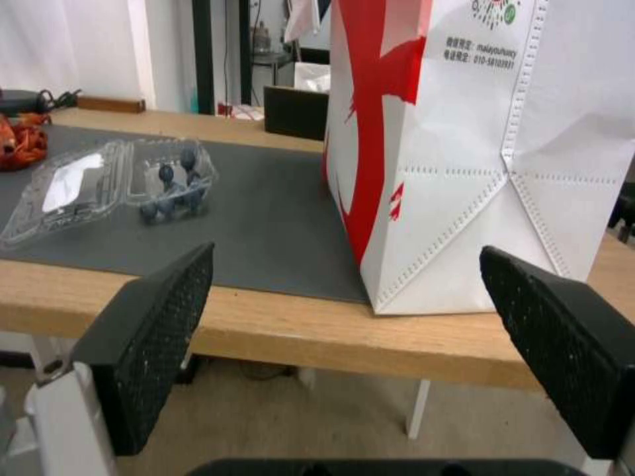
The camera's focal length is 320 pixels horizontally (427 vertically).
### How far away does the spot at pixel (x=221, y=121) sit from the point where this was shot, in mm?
About 812 mm

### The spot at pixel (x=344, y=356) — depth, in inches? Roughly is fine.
About 10 in

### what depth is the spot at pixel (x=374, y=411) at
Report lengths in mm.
About 1197 mm

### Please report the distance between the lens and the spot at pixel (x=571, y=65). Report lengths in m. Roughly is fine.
About 0.22 m

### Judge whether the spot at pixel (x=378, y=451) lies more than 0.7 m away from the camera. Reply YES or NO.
YES

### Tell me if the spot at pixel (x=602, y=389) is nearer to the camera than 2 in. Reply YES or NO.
NO

